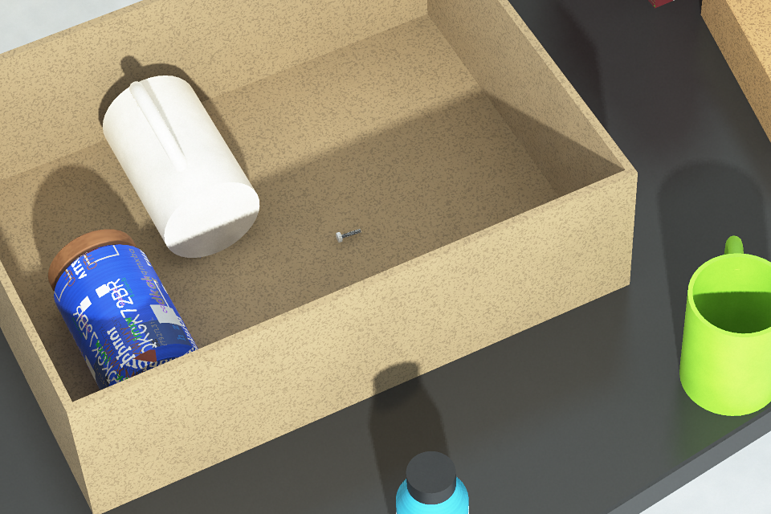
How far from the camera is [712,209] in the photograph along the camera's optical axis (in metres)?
1.64

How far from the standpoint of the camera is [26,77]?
1612 millimetres

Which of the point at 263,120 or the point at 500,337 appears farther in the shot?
the point at 263,120

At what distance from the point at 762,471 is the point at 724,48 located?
0.81 meters

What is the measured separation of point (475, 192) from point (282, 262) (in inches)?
5.85

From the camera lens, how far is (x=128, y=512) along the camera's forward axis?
150.1 centimetres

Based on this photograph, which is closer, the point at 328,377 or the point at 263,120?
the point at 328,377

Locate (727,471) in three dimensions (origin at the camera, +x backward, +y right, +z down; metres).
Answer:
(-2.426, 0.358, 0.224)

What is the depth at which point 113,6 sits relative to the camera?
2878 millimetres

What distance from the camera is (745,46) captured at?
1.67 metres

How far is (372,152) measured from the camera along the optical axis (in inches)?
66.06

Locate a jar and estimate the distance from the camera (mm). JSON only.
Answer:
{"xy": [116, 307], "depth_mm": 1514}

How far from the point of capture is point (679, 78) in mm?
1715

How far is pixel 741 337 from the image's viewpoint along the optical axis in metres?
1.46

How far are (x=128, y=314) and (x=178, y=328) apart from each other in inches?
1.33

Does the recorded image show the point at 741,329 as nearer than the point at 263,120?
Yes

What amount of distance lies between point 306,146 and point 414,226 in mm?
110

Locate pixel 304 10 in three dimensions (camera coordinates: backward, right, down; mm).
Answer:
(-1694, -59, -181)
